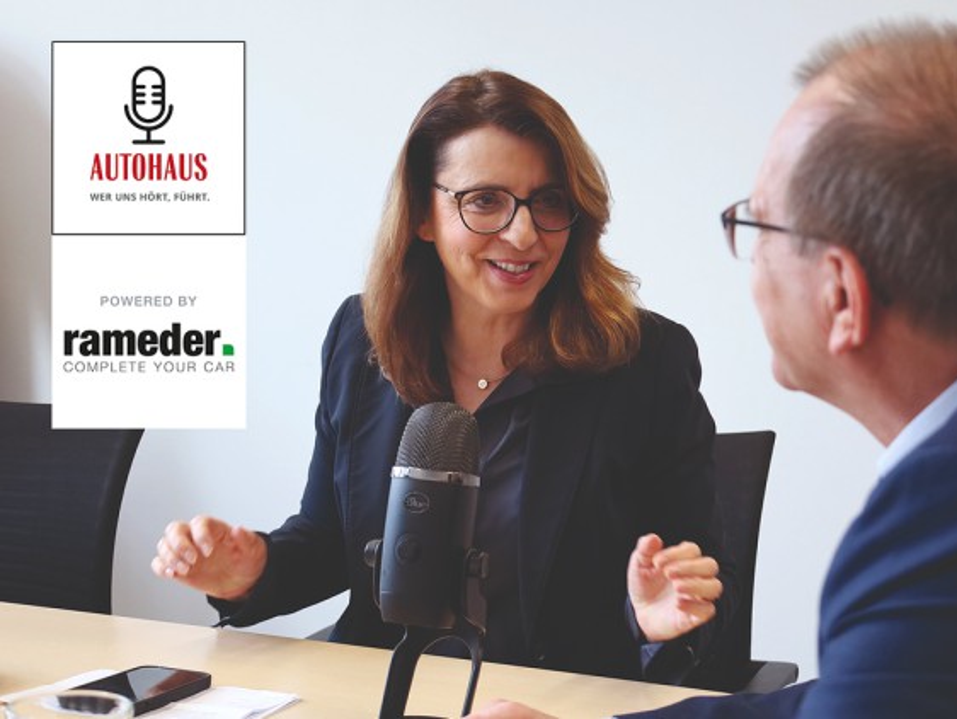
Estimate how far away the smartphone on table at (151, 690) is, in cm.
178.4
